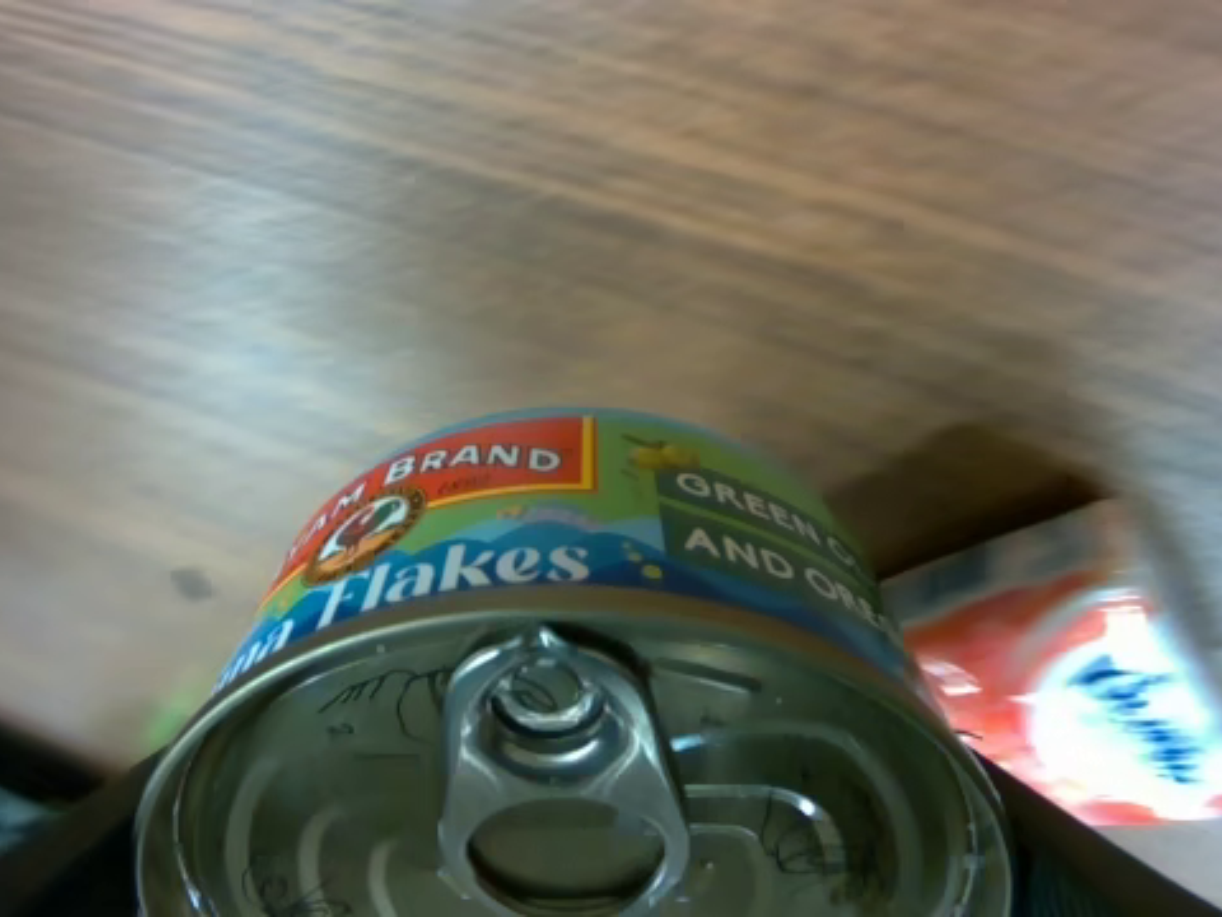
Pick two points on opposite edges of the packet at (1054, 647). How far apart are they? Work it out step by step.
Real size: about 5.2 cm
Endpoints: (995, 537), (1150, 824)
Size in the image = sqrt((1150 - 995)^2 + (824 - 537)^2) = 326 px
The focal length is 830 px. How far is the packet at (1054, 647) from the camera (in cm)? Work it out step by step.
Depth = focal length * real size / size in the image = 830 * 5.2 / 326 = 13.2 cm
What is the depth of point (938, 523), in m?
0.152
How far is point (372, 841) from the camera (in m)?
0.076
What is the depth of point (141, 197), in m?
0.164
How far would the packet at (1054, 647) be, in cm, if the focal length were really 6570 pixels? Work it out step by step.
Depth = focal length * real size / size in the image = 6570 * 5.2 / 326 = 104.8 cm
